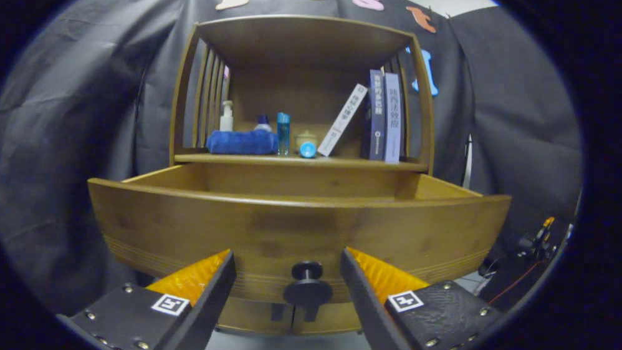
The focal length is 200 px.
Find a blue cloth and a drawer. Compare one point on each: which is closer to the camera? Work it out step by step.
Blue cloth: pixel (255, 142), depth ~ 47.2 cm
Drawer: pixel (283, 214), depth ~ 14.7 cm
Compare the depths: 14.7 < 47.2
Closer: drawer
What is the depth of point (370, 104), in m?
0.471
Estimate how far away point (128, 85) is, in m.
0.524
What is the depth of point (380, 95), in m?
0.442
